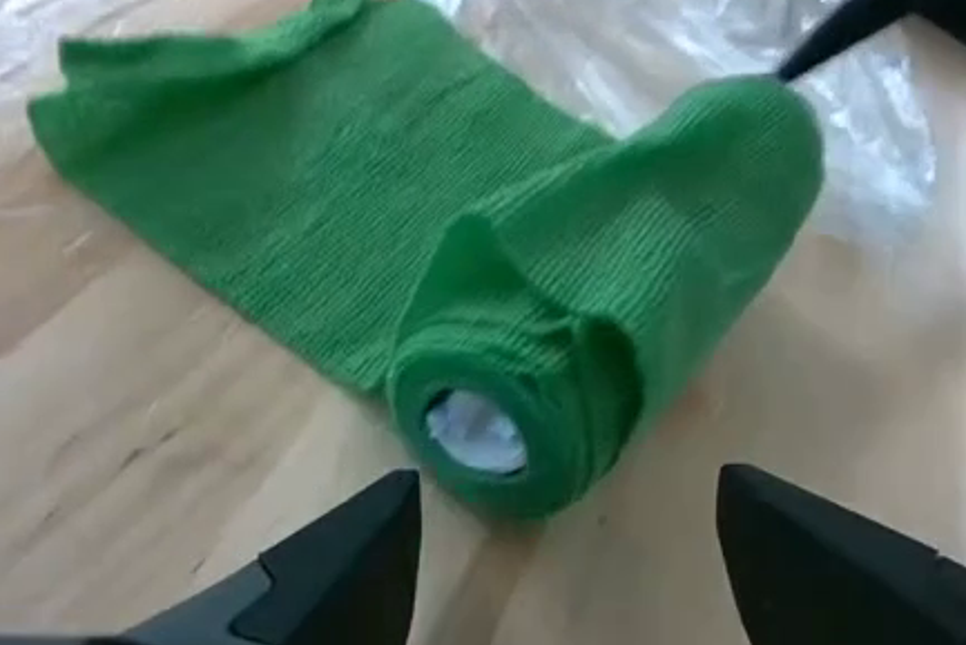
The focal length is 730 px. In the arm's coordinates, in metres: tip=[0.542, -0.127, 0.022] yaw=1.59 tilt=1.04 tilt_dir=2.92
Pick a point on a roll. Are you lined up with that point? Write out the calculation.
Roll: pixel (614, 322)
Going straight down, the gripper lands at: (562, 499)
Offset right in the image ≈ -0.002 m
Offset up in the image ≈ 0.017 m
Image right, in the arm's axes = (cos(yaw), sin(yaw)) = (cos(1.59), sin(1.59)) = (-0.019, 1.000)
Image up, in the arm's axes = (-sin(yaw), cos(yaw)) = (-1.000, -0.019)
Move = offset right × image right + offset up × image up = -0.002 × (-0.019, 1.000) + 0.017 × (-1.000, -0.019) = (-0.017, -0.002) m
Target = tip + move = (0.542, -0.127) + (-0.017, -0.002) = (0.525, -0.129) m
Length of the move = √((-0.017)² + (-0.002)²) = 0.017 m
Lined up (within 0.02 m)? 0.017 < 0.02, so yes
